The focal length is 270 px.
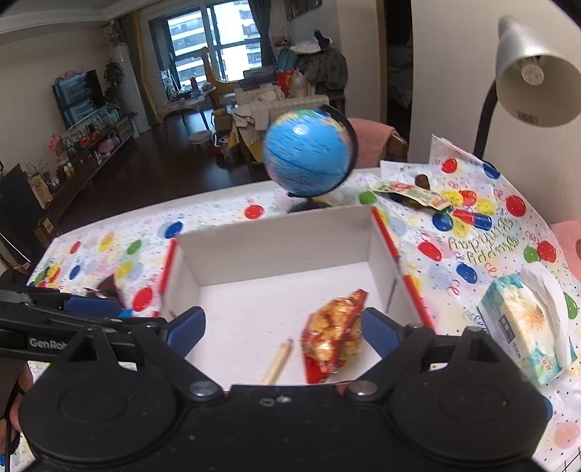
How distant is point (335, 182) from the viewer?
1.335 feet

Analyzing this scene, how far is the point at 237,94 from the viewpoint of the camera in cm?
233.4

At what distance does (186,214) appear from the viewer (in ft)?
1.915

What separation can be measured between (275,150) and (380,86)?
1932mm

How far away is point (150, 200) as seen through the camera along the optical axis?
216.3 centimetres

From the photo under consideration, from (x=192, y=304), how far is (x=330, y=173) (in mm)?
277

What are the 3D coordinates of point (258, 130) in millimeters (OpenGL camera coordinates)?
(-199, 871, -1883)

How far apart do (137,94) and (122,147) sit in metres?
1.000

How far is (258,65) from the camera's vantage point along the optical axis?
155.02 inches

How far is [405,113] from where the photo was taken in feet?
9.347

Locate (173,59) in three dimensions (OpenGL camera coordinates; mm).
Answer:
(-1986, 3336, -3643)

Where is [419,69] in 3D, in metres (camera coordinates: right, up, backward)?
(0.525, 0.694, -0.794)

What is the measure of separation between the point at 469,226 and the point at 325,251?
0.923 feet

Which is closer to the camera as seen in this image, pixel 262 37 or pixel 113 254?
pixel 113 254

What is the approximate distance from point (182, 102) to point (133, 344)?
367.7 cm

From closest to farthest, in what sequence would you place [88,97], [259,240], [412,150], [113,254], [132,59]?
1. [259,240]
2. [113,254]
3. [412,150]
4. [88,97]
5. [132,59]

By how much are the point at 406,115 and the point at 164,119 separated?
121.14 inches

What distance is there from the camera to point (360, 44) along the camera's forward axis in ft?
4.977

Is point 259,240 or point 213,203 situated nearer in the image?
point 259,240

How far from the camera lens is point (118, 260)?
1.644ft

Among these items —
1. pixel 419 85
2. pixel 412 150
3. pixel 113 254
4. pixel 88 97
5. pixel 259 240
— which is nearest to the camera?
pixel 259 240

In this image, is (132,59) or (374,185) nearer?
(374,185)

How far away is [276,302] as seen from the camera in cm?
38.6
